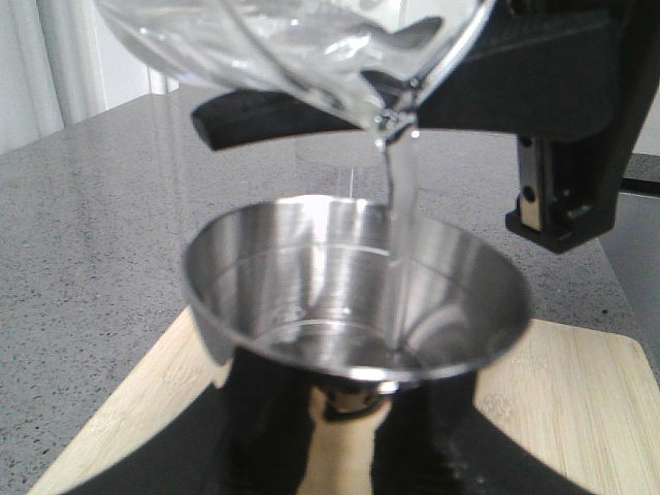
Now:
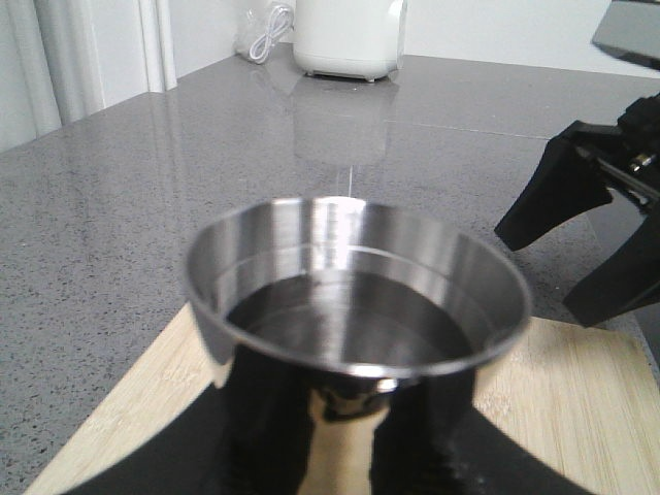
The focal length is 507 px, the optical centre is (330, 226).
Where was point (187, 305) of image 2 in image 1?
[188, 307]
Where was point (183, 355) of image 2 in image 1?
[184, 356]
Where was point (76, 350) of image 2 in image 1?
[78, 351]
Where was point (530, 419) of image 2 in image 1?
[532, 421]
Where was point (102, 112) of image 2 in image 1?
[104, 114]
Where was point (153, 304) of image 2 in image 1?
[155, 305]
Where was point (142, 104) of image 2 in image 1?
[144, 106]
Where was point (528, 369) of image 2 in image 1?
[530, 371]
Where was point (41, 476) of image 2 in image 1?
[44, 477]
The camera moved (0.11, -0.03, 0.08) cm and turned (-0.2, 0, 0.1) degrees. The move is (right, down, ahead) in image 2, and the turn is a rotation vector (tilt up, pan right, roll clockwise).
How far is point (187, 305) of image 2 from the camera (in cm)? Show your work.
In image 1: (188, 307)
Lens distortion: small
Without the rotation = (188, 307) rotated by (0.2, 0, -0.1) degrees = (188, 305)
Parallax in x = 188 - 187 = 1 px, too small to triangulate
Depth by eye ≈ 32.2 cm
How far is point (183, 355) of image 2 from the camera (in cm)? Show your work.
In image 1: (184, 356)
Lens distortion: small
Without the rotation = (184, 356) rotated by (0.2, 0, -0.1) degrees = (184, 354)
Parallax in x = 184 - 183 = 1 px, too small to triangulate
Depth by eye ≈ 28.1 cm
